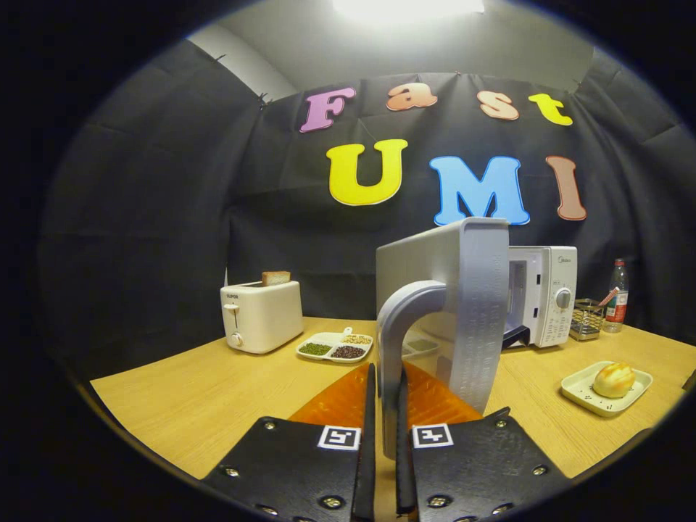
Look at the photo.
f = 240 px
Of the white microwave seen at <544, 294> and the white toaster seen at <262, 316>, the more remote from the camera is the white toaster.
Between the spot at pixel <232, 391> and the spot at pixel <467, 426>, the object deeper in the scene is the spot at pixel <232, 391>.
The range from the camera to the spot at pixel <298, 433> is 6 cm.
